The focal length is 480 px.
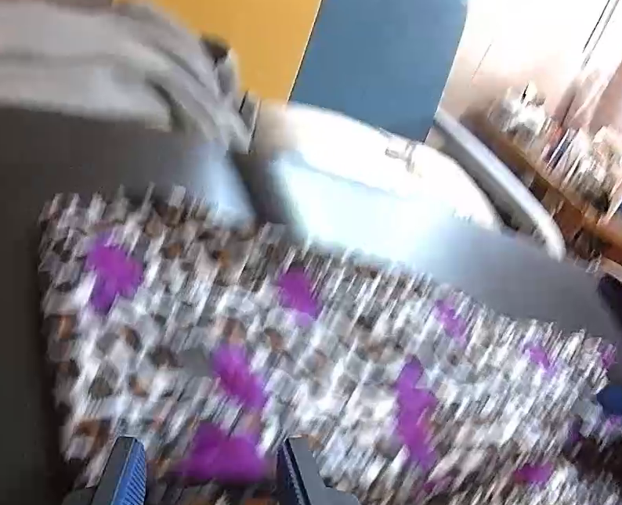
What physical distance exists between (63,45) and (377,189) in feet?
1.48

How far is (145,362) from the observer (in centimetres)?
17.8

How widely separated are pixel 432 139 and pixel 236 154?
0.83 metres

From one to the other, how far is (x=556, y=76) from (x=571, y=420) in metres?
1.65

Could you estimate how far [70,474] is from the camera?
0.14m

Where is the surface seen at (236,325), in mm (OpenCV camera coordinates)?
(-33, 32, 211)

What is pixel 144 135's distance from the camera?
366 millimetres

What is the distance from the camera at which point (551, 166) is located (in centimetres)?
134.1

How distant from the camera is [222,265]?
23.9cm

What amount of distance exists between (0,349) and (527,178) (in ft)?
4.72

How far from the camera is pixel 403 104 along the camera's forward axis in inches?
41.51

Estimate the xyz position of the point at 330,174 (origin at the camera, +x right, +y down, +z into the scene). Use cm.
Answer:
(2.0, -7.4, 45.9)

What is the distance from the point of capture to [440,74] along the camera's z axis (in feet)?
3.48

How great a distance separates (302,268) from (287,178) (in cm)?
16.3

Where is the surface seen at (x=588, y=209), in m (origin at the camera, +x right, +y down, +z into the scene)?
(0.785, -0.144, 1.188)

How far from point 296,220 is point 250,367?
177 millimetres

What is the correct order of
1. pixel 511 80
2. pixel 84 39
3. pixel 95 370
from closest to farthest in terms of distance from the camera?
pixel 95 370
pixel 84 39
pixel 511 80

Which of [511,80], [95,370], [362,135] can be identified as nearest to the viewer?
[95,370]

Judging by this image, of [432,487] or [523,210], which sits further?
[523,210]

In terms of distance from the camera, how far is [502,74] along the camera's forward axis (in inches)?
57.61

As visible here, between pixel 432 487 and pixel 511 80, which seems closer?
pixel 432 487

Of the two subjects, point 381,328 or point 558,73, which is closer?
point 381,328

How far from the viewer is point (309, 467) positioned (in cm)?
9.9
